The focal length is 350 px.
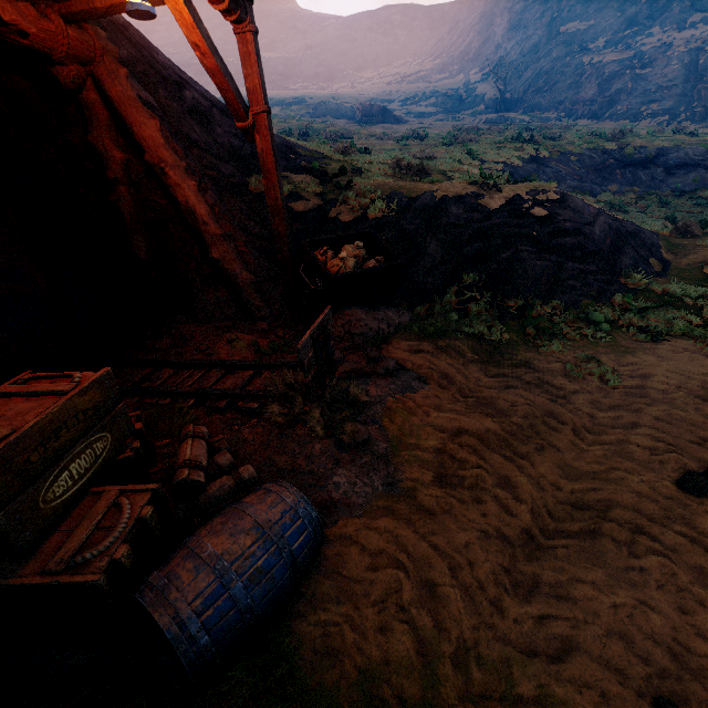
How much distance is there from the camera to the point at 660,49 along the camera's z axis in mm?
39469

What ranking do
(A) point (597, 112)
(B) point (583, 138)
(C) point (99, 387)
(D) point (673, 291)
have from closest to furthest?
(C) point (99, 387)
(D) point (673, 291)
(B) point (583, 138)
(A) point (597, 112)

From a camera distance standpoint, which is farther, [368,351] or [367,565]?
[368,351]

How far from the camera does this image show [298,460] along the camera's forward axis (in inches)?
134

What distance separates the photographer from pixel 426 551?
2.67 m

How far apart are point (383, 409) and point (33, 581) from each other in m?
3.12

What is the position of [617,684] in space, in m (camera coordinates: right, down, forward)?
(1.49, 1.86, 2.00)

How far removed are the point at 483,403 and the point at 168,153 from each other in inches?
235

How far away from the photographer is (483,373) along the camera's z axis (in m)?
5.23

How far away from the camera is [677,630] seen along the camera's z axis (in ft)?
7.32

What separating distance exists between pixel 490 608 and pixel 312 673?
1.20 m

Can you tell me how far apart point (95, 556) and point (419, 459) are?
2.63 meters

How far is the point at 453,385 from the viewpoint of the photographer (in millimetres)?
4941

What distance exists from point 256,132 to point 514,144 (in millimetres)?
20630

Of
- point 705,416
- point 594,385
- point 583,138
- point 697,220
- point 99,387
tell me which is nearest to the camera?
point 99,387

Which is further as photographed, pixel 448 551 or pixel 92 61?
pixel 92 61

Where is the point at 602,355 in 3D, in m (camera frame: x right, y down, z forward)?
(3.84, 0.03, 5.48)

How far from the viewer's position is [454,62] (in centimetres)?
7000

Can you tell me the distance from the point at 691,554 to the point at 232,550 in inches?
130

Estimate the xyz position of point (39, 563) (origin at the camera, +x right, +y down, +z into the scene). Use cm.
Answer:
(-174, 116, 196)

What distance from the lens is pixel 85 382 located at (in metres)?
2.46

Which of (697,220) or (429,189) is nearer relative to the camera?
(429,189)

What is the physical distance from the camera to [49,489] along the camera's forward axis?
6.93ft
